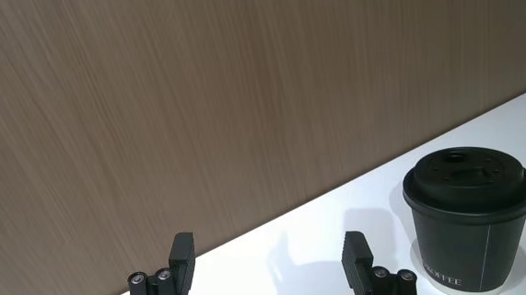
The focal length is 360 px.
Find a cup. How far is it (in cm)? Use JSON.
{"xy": [471, 196], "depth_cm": 24.5}
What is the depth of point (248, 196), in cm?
44.2
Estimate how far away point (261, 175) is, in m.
0.440
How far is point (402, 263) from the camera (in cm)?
34.4
